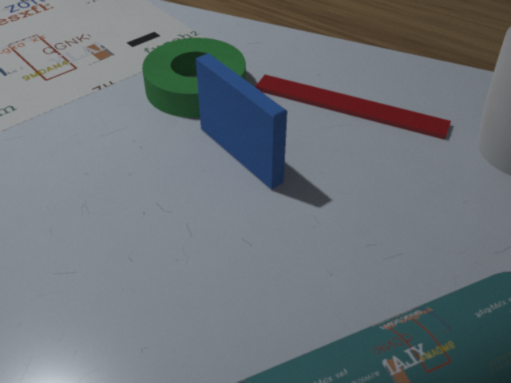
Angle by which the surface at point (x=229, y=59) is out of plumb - 90 deg
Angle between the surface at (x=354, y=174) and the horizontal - 0 deg
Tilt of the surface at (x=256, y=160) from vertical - 0 deg
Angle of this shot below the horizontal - 44 deg
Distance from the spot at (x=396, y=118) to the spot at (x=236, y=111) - 11.4 cm
